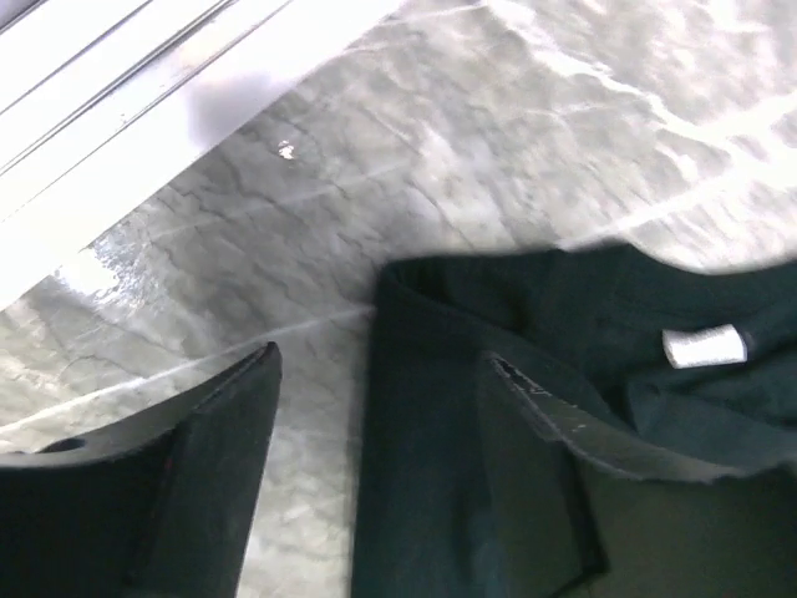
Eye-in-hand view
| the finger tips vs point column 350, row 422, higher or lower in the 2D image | higher |
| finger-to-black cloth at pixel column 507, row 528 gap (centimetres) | 6.1 |
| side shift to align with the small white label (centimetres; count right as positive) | +14.1 |
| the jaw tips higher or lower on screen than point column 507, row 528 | higher |
